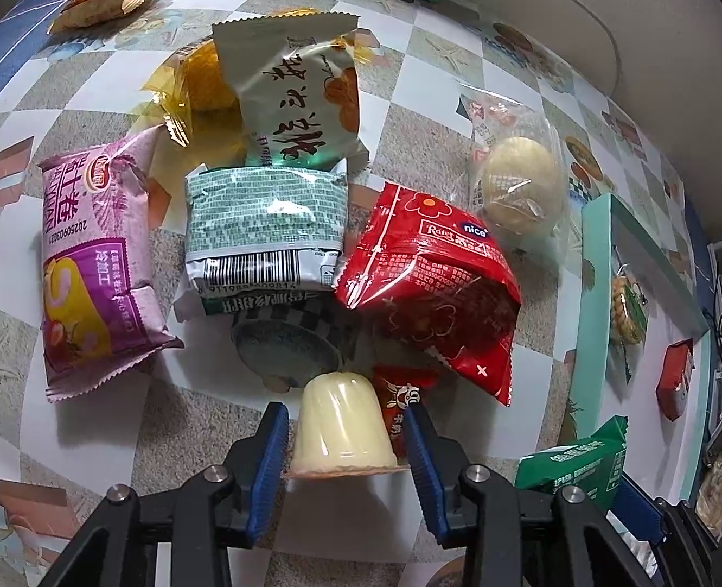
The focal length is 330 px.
### Answer this for the image: the pale printed pack at (295, 94) closer to the camera than the purple cake pack at (94, 273)?
no

### the spot at pixel (300, 349) vs the grey-green pack at (263, 225), which is further away
the spot at pixel (300, 349)

### Find the distance between the small red candy at (401, 392) and the camera.
approx. 0.124 metres

### Please report the distance between the lens and the spot at pixel (509, 259).
approx. 0.175 metres

### Range to the upturned cream jelly cup at (341, 427)?
approx. 0.103 metres

### what is distance of the red pack at (430, 284) to the camera
approx. 0.112 metres

### Where along the depth axis is the yellow pack at (200, 83), counting from the camera?
approx. 0.115 metres

